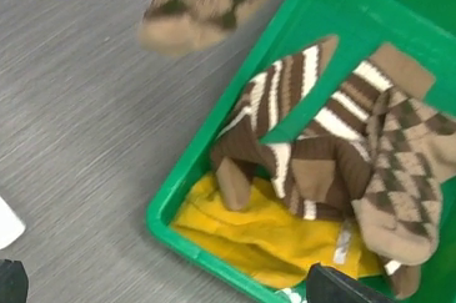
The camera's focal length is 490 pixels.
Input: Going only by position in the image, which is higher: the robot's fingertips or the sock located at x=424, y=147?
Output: The sock located at x=424, y=147
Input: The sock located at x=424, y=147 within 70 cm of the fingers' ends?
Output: Yes
